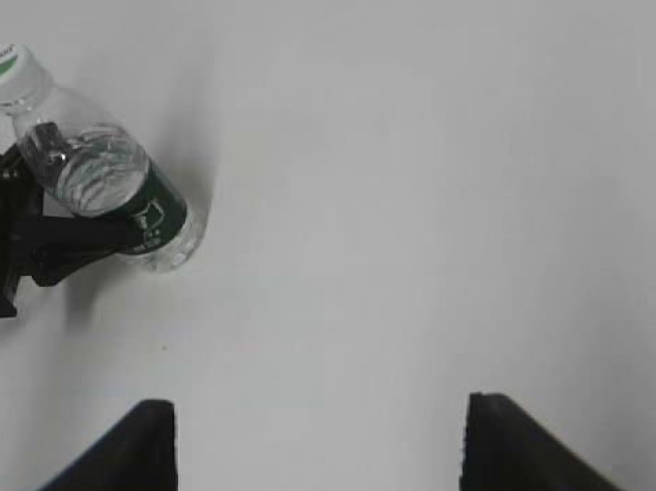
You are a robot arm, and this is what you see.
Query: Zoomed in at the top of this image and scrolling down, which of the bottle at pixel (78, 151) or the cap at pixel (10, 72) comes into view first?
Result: the cap
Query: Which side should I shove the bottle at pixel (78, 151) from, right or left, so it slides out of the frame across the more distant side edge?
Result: left
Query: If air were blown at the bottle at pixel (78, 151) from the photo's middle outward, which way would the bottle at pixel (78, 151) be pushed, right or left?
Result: left
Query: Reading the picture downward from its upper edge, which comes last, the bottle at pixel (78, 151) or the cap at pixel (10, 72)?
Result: the bottle
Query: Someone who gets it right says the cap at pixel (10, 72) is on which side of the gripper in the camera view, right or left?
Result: left
